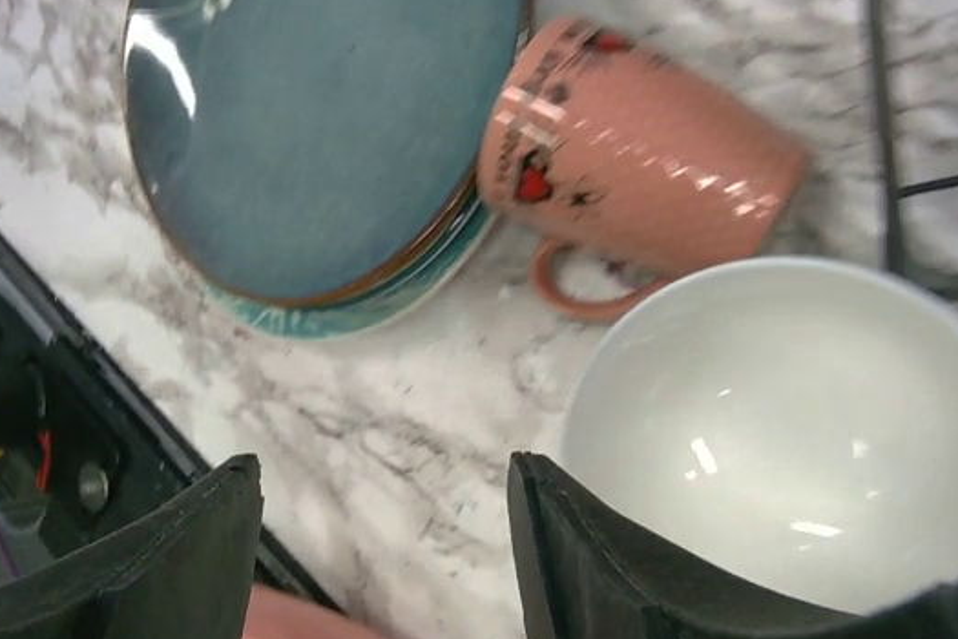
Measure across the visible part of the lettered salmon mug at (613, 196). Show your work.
Real size ≈ 9.7 cm
Edge pixels: (549, 302), (690, 72)
Size in pixels = √((690 − 549)² + (302 − 72)²) = 270 px
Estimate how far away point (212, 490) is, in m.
0.119
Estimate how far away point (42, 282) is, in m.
0.485
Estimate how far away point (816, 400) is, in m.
0.239
